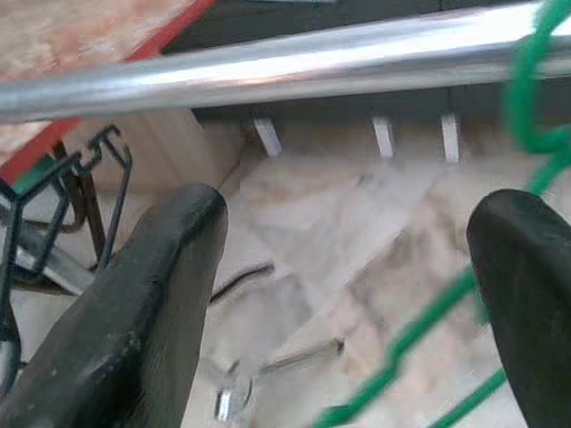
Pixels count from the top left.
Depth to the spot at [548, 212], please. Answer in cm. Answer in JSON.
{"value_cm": 8.5}
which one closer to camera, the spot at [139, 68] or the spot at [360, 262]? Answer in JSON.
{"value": "spot at [139, 68]"}
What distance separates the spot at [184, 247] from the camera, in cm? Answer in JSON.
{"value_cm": 7.8}
